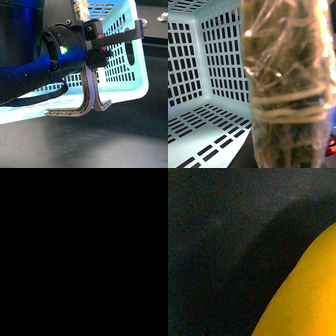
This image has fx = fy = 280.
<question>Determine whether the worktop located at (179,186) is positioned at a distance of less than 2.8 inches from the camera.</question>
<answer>No</answer>
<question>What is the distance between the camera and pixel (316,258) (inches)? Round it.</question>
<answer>3</answer>
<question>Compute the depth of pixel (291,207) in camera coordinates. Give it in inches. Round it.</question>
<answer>5</answer>
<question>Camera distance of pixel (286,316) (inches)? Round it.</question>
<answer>3</answer>
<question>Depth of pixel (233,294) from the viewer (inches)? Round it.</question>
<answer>5</answer>
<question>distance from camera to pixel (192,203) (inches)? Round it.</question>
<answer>5</answer>
